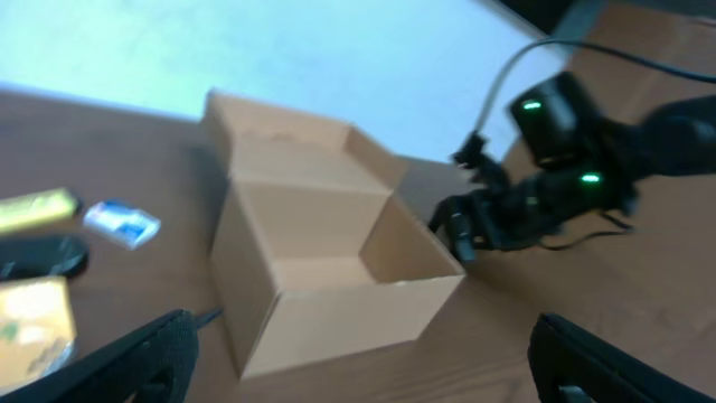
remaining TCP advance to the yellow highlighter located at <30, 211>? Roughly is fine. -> Roughly 20 cm
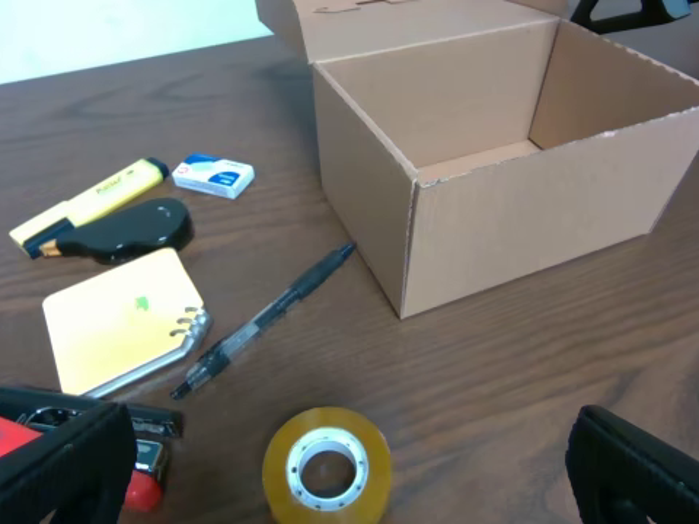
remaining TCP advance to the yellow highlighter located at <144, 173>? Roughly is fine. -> Roughly 28 cm
